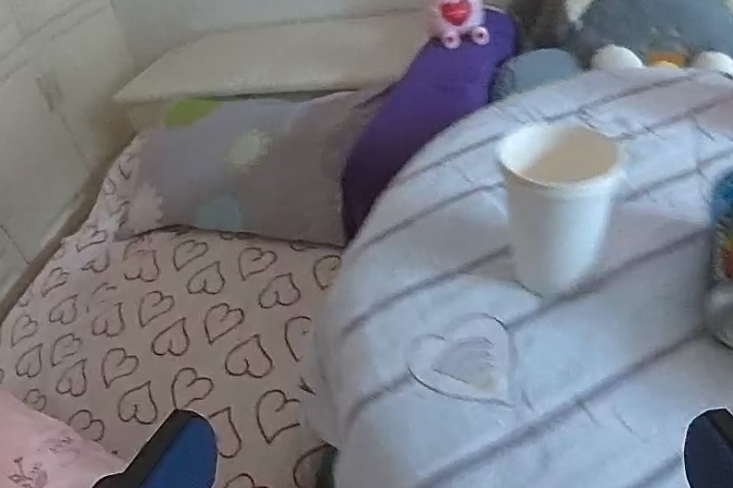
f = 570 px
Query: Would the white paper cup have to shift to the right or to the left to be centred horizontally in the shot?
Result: Left
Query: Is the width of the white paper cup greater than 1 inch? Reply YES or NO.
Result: YES
